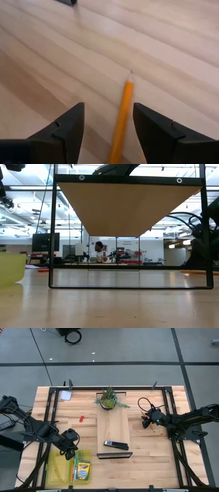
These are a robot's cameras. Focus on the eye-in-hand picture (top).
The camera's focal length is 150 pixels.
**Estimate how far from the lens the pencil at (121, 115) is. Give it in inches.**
Roughly 4.8 inches

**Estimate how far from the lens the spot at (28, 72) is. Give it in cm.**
Roughly 15.2 centimetres

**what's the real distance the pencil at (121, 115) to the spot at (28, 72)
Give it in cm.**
Roughly 10.7 centimetres

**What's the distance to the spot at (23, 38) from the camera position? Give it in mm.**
Roughly 182 millimetres

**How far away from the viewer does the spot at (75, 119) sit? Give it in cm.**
Roughly 7.6 centimetres

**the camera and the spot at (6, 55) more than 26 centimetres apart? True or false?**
False

